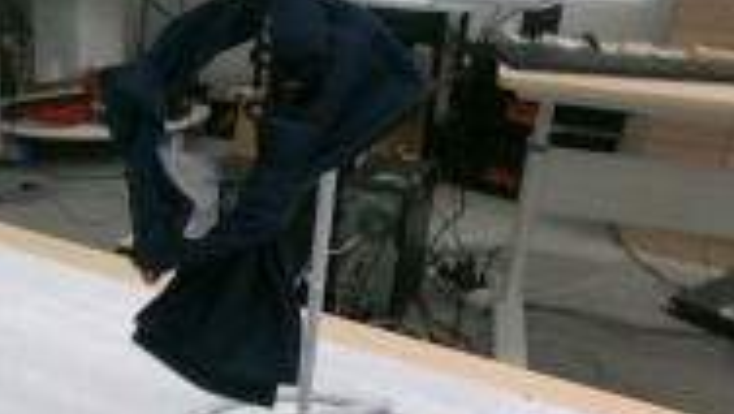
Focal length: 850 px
How far off is pixel x=556, y=287 from whoever took this picture?
1. 3.88 metres 2. 6.51 metres 3. 2.32 metres
3
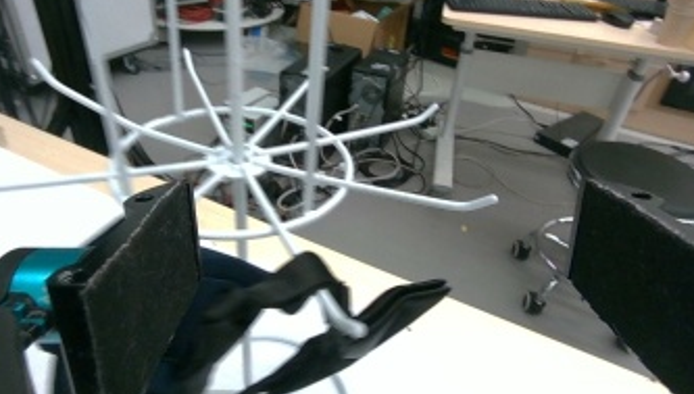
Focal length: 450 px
How far off is pixel x=151, y=11 from whoever took this picture?
1. 1.39 metres 2. 4.17 metres 3. 7.24 metres 4. 2.40 metres
4
